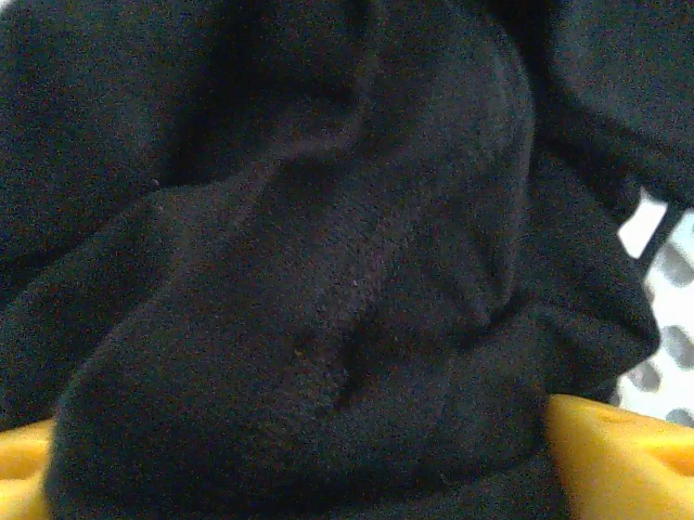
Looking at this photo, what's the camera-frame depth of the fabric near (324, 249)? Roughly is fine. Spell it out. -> seven centimetres
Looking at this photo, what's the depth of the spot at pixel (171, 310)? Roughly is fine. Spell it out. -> six centimetres
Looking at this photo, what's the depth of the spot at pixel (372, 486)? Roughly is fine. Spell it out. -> seven centimetres
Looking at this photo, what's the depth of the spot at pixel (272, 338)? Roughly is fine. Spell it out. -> six centimetres
